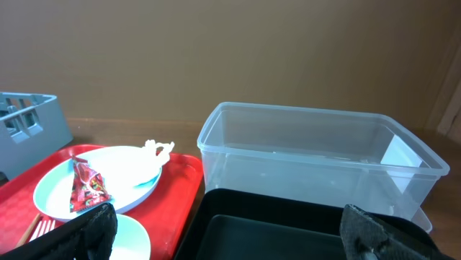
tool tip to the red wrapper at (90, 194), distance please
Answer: 33.4cm.
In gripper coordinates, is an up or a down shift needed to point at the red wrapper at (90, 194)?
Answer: Down.
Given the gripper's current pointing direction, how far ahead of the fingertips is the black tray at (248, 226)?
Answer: 16.2cm.
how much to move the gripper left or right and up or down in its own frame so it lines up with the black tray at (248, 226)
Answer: 2.7cm to the right, 18.0cm down.
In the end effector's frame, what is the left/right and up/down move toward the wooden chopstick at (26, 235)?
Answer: 25.7cm to the left, 17.2cm down.
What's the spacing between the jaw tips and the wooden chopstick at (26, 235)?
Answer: 33.8cm.
